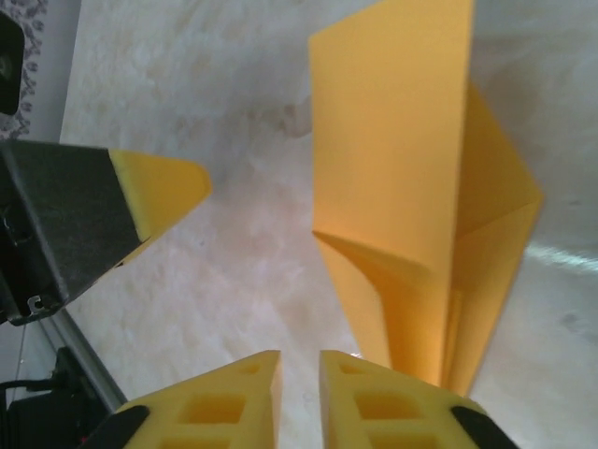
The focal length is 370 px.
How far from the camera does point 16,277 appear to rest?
0.12m

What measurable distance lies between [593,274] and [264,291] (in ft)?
0.52

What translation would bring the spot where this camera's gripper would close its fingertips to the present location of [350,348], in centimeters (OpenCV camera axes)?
(2.5, 2.3, 8.6)

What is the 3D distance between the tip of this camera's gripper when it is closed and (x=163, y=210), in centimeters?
7.5

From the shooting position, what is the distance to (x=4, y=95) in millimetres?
163

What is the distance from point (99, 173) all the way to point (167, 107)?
0.735 feet

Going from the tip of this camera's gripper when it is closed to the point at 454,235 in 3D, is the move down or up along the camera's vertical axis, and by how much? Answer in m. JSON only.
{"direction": "up", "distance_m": 0.033}

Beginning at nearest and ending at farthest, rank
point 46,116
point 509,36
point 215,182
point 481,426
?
point 481,426 → point 509,36 → point 215,182 → point 46,116

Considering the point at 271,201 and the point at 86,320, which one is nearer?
the point at 271,201

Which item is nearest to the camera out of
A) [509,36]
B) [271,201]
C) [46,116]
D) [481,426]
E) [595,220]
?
[481,426]

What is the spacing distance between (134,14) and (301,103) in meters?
0.29

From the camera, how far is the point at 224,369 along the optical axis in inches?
3.11

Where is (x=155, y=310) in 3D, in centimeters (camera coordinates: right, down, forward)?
(-12.2, 6.9, 31.0)

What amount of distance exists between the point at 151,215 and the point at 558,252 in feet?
0.47

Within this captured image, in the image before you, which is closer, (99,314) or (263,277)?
(263,277)

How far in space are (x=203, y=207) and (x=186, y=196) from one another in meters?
0.14

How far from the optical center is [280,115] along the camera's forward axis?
0.22 meters

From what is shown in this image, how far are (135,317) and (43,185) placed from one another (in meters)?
0.25

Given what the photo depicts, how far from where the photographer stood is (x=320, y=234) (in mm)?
194

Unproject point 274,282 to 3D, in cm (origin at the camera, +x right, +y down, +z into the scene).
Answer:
(-1.5, 3.2, 21.7)

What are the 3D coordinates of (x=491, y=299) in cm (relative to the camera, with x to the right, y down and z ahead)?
(7.3, 2.7, 13.8)

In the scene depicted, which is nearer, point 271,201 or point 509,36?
point 509,36

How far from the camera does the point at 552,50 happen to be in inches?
5.14

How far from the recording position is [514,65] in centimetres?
13.8

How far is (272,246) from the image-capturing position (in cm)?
22.0

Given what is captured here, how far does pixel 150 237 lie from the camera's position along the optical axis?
5.04 inches

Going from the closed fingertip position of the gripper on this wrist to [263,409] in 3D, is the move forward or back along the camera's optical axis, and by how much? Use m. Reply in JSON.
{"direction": "back", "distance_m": 0.030}
